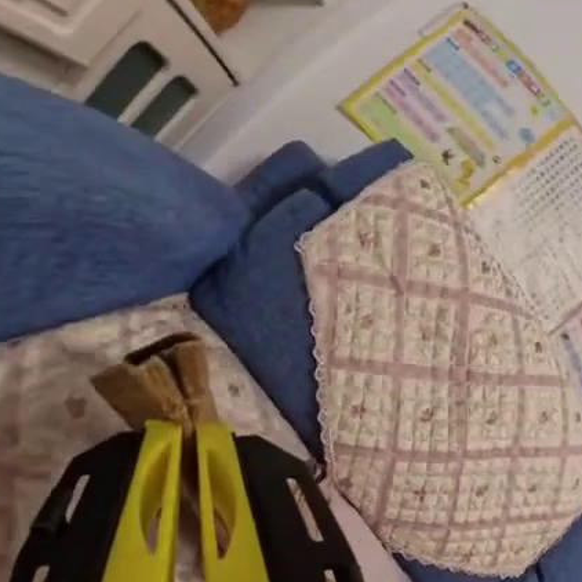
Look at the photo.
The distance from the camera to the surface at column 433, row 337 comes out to 1204 mm.
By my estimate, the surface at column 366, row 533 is 1086 mm from the camera.
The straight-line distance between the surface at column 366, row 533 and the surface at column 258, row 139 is 1743 mm.
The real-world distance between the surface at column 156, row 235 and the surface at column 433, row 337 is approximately 876 mm.
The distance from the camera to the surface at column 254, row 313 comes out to 1169 mm.
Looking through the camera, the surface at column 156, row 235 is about 715 mm away.
